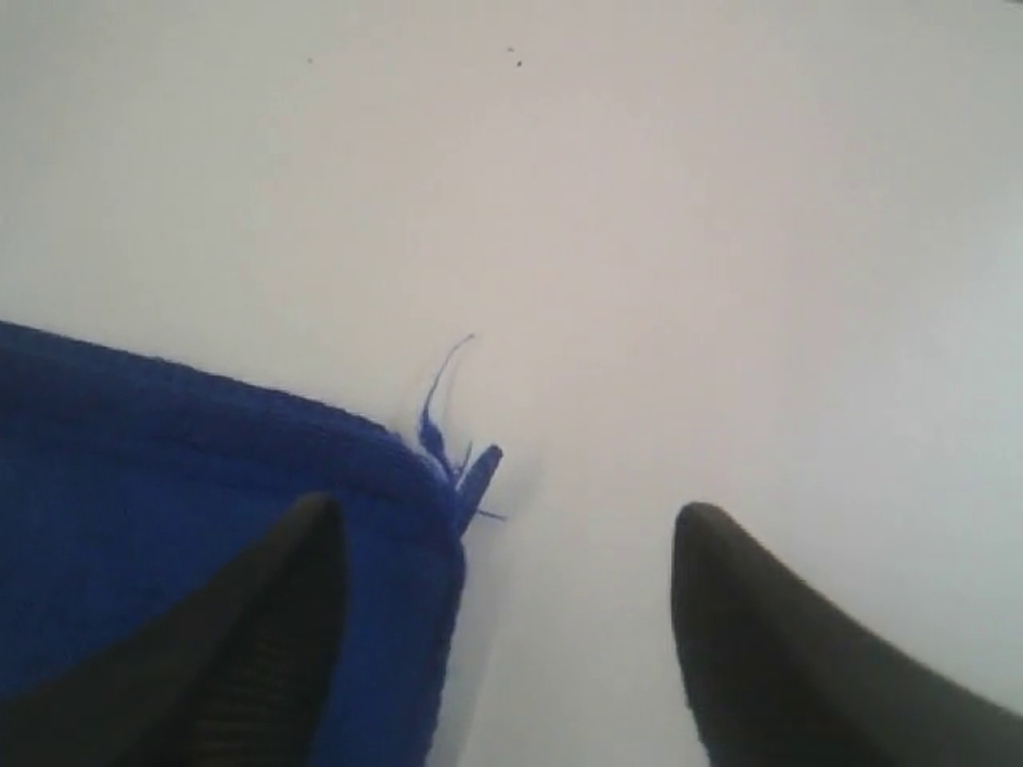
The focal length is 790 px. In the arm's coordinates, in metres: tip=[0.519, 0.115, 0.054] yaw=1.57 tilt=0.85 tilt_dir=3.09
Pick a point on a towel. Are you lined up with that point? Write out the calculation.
Towel: pixel (160, 448)
Spot straight below the gripper: (485, 619)
Error right in the image ≈ -0.072 m
Error up in the image ≈ 0.034 m
Image right, in the arm's axes = (cos(yaw), sin(yaw)) = (cos(1.57), sin(1.57)) = (0.001, 1.000)
Image up, in the arm's axes = (-sin(yaw), cos(yaw)) = (-1.000, 0.001)
Move = error right × image right + error up × image up = -0.072 × (0.001, 1.000) + 0.034 × (-1.000, 0.001) = (-0.034, -0.072) m
Goal = tip + move = (0.519, 0.115) + (-0.034, -0.072) = (0.485, 0.043) m
Distance to move = √((-0.034)² + (-0.072)²) = 0.080 m
Lined up (within 0.02 m)? 0.080 ≥ 0.02, so no
